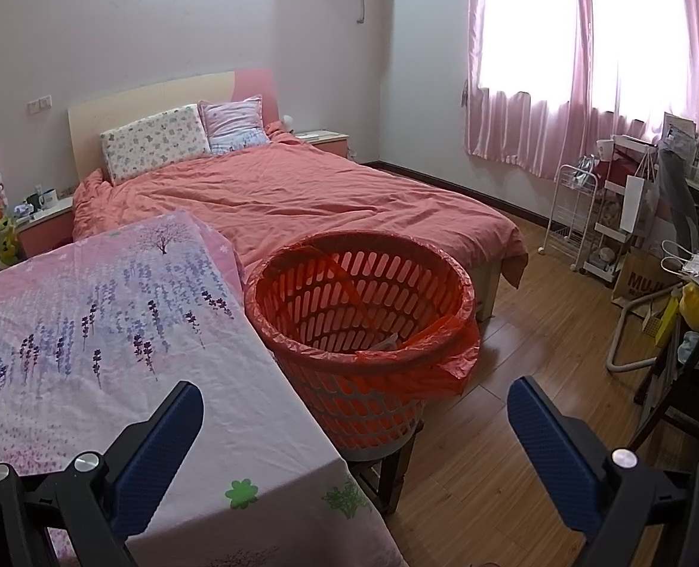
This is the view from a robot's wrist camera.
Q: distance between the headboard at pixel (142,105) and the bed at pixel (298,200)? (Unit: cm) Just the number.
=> 146
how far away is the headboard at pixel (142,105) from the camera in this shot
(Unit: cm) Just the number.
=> 189
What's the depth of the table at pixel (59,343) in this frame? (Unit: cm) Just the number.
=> 32
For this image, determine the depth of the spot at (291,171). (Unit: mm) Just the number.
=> 1765
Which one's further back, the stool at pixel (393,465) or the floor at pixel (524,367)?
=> floor
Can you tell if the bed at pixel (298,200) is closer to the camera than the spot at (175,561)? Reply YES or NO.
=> NO.
